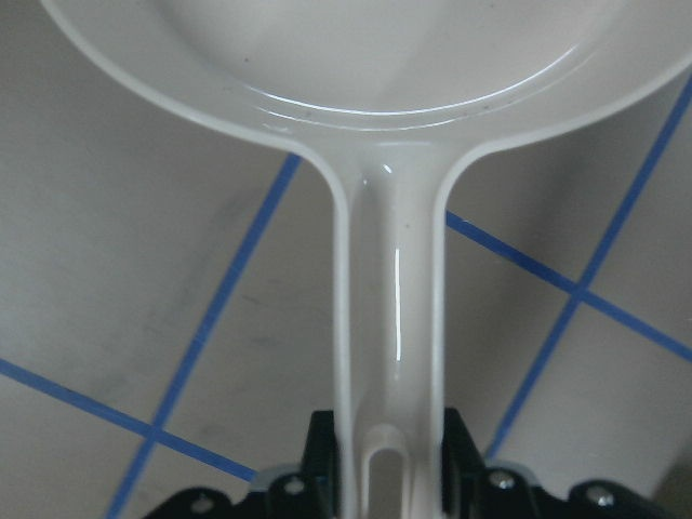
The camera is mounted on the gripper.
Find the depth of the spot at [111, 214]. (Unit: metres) The spot at [111, 214] sits about 0.34 metres away.
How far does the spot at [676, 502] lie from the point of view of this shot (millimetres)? Depth: 417 millimetres.
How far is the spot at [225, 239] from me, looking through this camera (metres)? 0.35 metres or so.
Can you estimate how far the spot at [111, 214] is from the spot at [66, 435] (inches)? Looks like 6 inches.
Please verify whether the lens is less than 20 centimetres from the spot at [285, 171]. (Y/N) N
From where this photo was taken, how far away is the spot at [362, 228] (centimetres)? Roughly 14 centimetres from the viewpoint.
